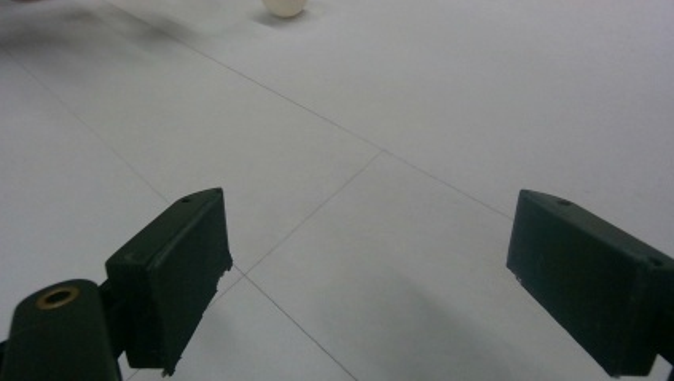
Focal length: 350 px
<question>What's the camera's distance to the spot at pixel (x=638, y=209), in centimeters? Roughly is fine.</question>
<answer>I'd estimate 15 centimeters.</answer>
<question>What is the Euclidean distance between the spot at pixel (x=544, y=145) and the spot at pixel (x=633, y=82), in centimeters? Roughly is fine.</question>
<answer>They're about 9 centimeters apart.</answer>
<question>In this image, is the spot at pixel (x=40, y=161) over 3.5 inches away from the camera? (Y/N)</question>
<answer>Y</answer>
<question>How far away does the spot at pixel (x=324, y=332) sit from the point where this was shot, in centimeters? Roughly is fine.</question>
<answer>12 centimeters or so.</answer>
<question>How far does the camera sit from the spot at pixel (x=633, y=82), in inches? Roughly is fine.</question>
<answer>Looks like 8 inches.</answer>
